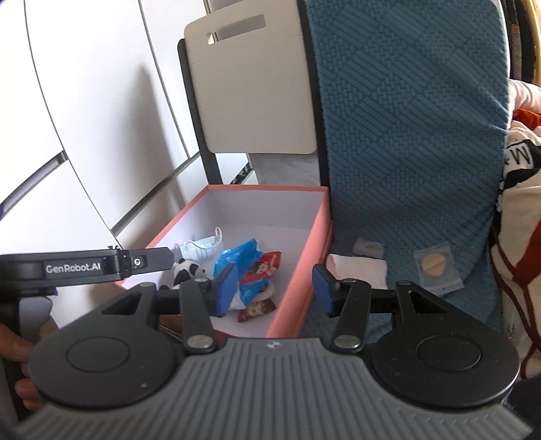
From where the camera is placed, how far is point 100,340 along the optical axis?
4.6 centimetres

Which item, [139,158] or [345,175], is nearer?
[345,175]

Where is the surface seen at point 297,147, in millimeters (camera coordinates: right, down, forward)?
(48, -122, 503)

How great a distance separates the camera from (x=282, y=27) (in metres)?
0.376

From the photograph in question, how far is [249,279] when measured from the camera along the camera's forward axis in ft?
1.373

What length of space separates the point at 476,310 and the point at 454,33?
1.530ft

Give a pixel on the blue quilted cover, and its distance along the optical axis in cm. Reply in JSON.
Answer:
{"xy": [406, 135], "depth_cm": 37.7}

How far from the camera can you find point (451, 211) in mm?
398

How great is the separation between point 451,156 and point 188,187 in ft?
2.443

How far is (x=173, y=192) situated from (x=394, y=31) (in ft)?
2.340

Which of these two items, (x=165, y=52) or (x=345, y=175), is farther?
(x=165, y=52)

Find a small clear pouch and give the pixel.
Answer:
[436, 267]

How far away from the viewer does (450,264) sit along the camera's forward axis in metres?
0.380

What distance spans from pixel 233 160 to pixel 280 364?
3.419ft

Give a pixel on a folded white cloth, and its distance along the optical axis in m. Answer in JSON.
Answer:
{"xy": [358, 271], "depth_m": 0.425}

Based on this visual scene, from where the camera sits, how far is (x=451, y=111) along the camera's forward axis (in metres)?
0.314

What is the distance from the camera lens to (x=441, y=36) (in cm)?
26.2

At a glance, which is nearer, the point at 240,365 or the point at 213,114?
the point at 240,365

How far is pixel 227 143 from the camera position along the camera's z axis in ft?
1.918

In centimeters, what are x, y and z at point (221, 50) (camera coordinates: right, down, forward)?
(-11.5, -33.9, 45.8)
